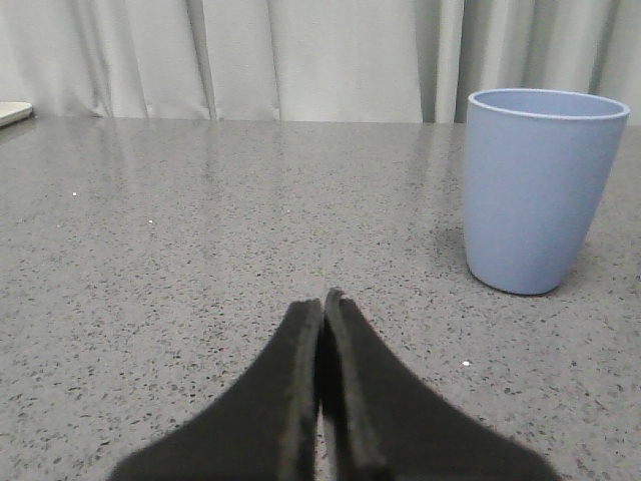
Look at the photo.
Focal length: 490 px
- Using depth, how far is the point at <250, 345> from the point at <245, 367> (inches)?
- ~0.6in
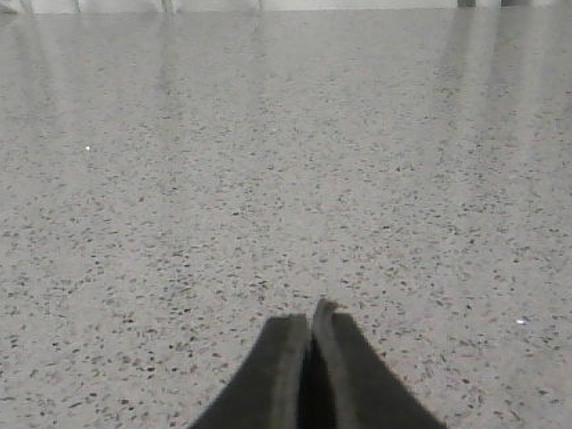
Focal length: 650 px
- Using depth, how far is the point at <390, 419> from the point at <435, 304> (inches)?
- ~6.2in
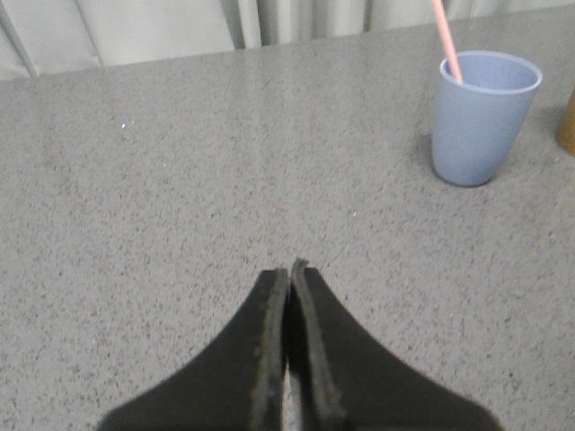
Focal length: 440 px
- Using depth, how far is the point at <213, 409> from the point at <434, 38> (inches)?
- ~28.7in
